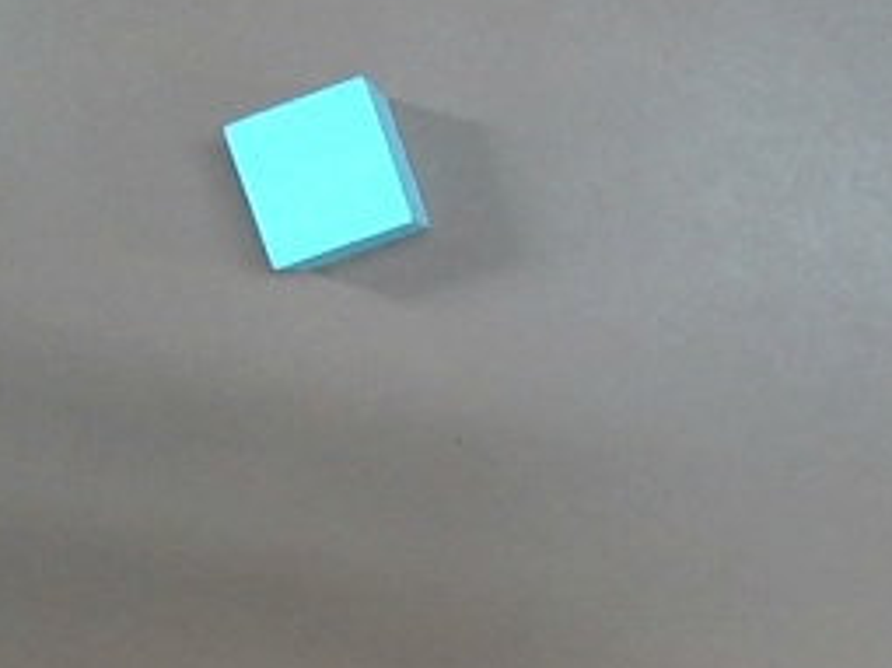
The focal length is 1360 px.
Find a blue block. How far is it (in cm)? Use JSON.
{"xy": [323, 166], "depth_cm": 52.4}
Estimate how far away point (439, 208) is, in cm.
58.6
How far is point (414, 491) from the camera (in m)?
0.606
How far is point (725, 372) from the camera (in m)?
0.590
